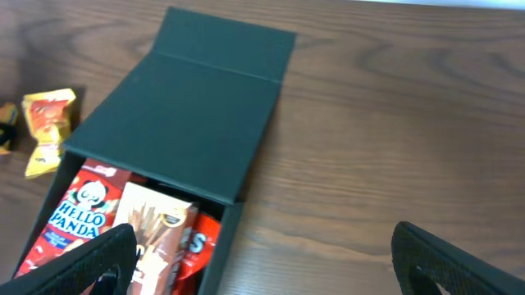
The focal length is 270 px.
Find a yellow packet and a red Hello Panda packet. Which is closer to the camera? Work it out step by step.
Yellow packet: at (46, 105), depth ≈ 35.9 cm
Red Hello Panda packet: at (83, 217), depth ≈ 27.6 cm
Comparison: 27.6 < 35.9
Answer: red Hello Panda packet
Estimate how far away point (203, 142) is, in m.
0.297
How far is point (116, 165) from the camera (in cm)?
28.0
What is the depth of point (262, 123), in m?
0.315
